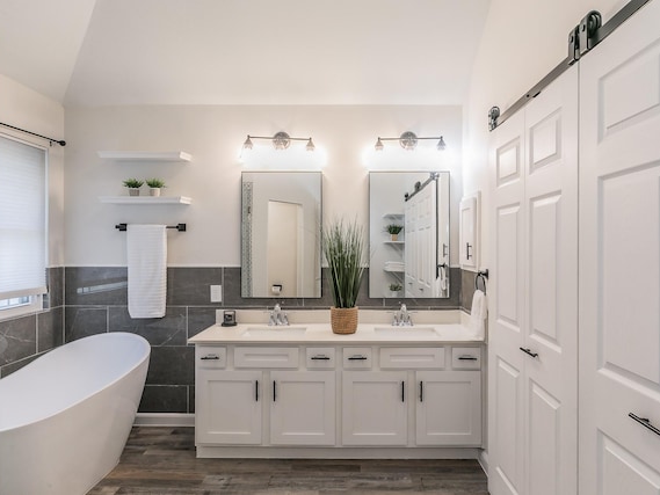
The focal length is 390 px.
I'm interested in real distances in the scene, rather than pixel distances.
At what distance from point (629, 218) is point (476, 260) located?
1470 mm

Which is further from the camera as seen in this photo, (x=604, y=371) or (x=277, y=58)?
(x=277, y=58)

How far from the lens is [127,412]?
2.48m

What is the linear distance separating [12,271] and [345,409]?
8.20 ft

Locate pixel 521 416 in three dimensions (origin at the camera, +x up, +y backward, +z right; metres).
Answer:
(-0.82, -1.85, 0.93)

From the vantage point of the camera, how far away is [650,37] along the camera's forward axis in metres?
1.05

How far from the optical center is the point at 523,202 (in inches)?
71.2

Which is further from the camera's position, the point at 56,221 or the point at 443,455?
the point at 56,221

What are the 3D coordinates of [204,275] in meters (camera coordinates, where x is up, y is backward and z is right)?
(-0.22, -3.12, -0.99)

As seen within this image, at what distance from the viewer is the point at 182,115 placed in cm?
313

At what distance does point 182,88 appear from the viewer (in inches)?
118

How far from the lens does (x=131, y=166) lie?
3148mm

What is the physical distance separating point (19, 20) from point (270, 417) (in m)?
2.89

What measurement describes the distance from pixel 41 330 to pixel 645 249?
367 cm

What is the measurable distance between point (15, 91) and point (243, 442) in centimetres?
288

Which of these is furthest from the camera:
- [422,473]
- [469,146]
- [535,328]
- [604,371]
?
[469,146]

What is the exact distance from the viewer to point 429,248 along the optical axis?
3003 mm

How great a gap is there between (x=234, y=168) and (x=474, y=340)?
7.20 feet

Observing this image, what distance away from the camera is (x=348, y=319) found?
2716 millimetres

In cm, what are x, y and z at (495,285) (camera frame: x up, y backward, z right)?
(-22, -217, 94)

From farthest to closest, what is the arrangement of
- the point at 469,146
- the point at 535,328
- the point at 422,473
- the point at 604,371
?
the point at 469,146, the point at 422,473, the point at 535,328, the point at 604,371

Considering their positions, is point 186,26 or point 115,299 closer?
point 186,26

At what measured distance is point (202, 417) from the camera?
2598mm
